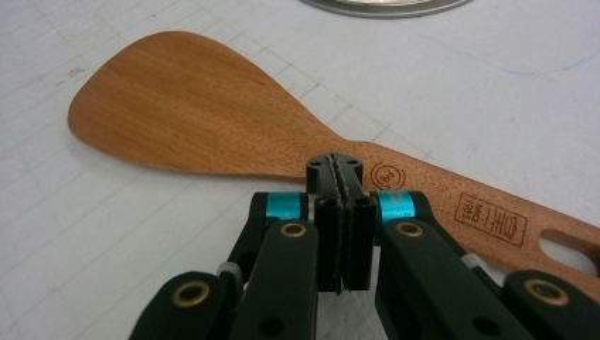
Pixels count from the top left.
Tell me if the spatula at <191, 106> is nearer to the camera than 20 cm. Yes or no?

Yes

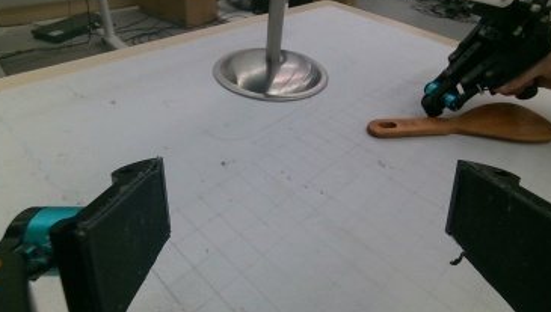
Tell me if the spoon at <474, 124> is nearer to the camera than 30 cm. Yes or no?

No

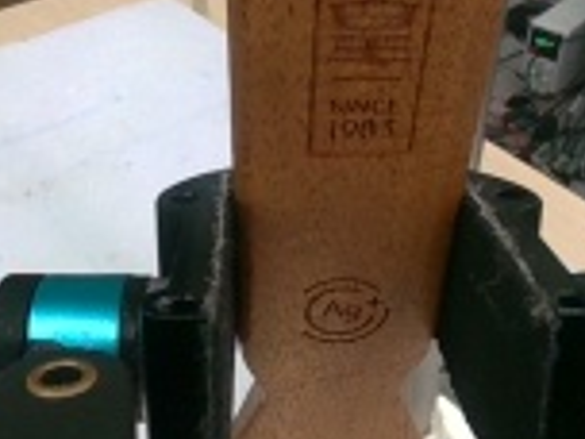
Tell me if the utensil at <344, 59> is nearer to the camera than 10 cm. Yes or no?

Yes

